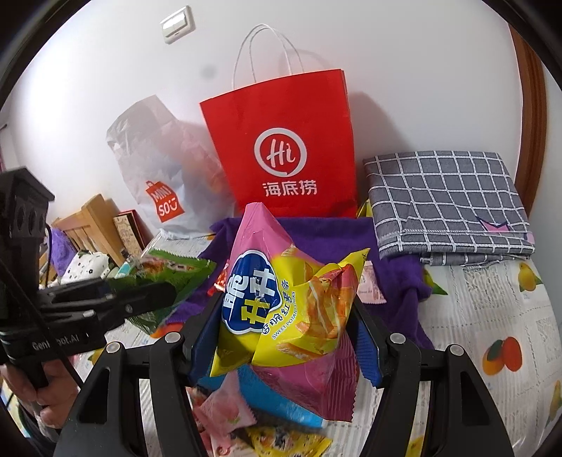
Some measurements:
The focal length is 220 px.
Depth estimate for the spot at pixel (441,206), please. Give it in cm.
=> around 28.6 cm
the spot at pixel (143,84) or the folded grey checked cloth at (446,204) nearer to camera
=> the folded grey checked cloth at (446,204)
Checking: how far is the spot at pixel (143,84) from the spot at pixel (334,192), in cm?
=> around 57.7 cm
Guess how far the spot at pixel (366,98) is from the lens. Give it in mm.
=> around 332 mm
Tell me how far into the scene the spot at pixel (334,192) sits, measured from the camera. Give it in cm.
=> around 34.3 cm
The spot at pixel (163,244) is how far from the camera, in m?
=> around 0.484 m
